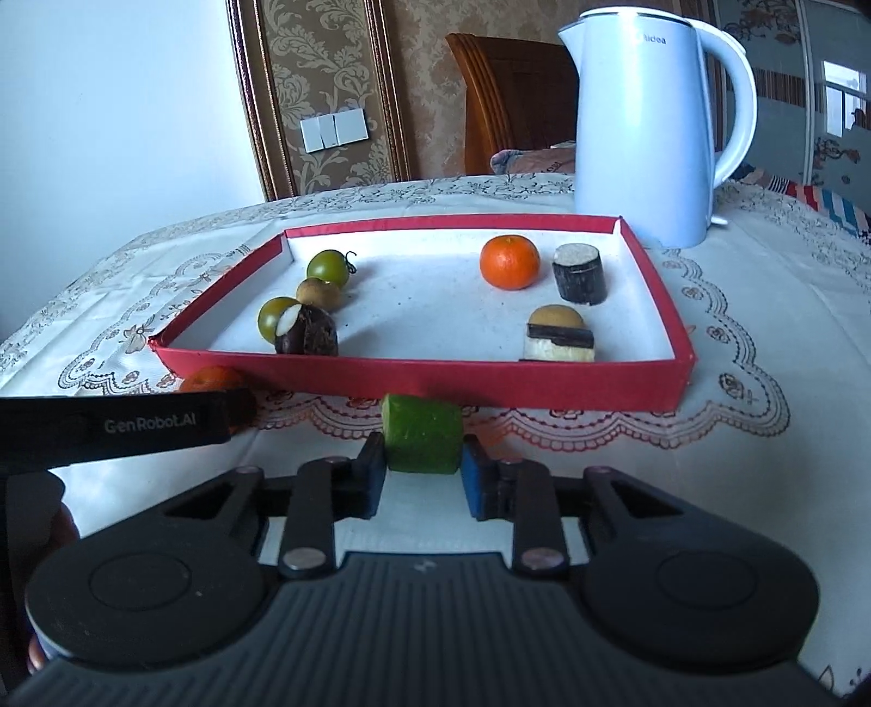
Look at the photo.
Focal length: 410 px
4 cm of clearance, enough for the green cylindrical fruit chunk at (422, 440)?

yes

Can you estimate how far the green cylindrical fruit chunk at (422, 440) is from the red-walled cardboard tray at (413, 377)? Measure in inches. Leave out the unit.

2.3

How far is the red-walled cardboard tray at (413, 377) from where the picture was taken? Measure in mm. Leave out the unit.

191

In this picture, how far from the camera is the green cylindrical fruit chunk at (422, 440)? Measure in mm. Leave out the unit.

135

